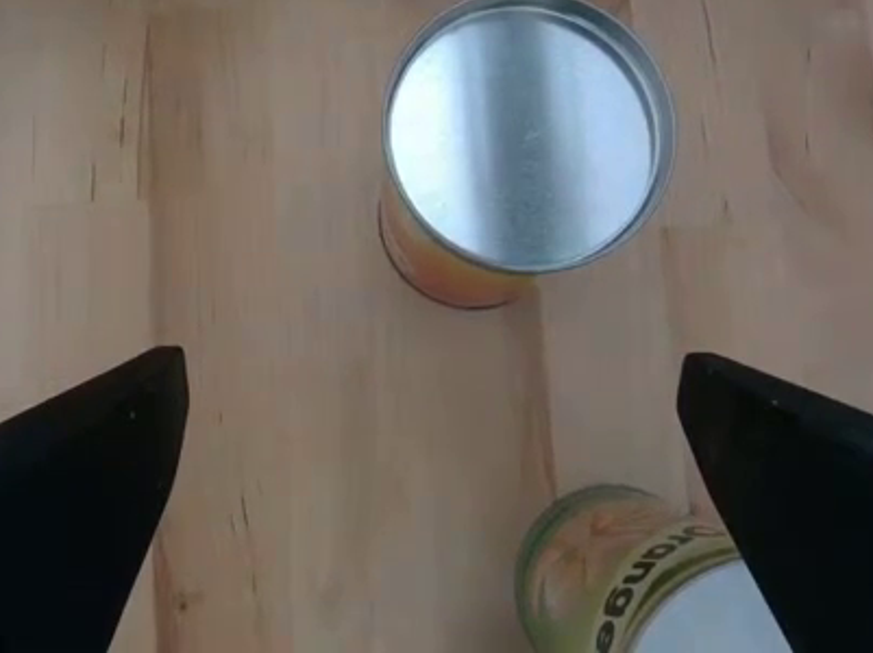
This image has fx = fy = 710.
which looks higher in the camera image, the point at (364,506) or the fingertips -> the fingertips
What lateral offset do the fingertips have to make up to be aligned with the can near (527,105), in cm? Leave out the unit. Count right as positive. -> +2.3
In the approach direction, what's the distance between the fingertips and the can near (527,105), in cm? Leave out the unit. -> 7.0
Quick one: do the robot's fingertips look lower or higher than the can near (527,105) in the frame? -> lower
